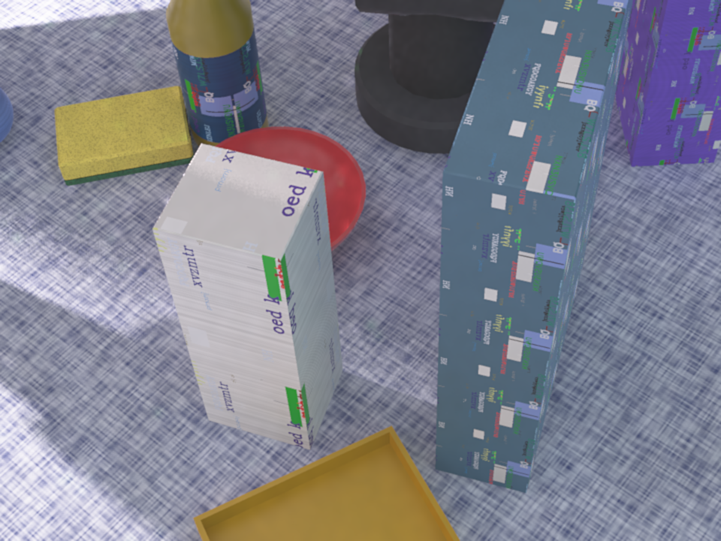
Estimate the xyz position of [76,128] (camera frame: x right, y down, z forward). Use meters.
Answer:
(-0.225, -0.112, 0.903)

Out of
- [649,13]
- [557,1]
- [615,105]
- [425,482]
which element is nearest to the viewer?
[557,1]

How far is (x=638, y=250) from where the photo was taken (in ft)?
2.754

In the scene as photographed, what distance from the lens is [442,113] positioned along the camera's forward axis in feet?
2.897

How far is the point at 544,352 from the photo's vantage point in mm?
597

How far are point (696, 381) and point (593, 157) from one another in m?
0.250

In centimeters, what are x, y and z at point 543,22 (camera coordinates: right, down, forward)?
(9.1, -12.3, 56.6)

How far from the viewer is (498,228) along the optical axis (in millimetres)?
529

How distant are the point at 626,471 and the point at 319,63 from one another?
0.440 m

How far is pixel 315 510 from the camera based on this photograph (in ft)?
2.369

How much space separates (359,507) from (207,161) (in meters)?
0.243

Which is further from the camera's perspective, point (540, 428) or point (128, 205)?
point (128, 205)

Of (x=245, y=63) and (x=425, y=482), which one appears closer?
(x=425, y=482)

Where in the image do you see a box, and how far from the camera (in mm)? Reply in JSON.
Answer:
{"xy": [520, 227], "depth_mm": 523}

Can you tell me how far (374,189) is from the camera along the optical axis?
886mm

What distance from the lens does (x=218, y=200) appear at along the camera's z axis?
0.614m

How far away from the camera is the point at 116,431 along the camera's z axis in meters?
0.766

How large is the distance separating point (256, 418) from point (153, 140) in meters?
0.265
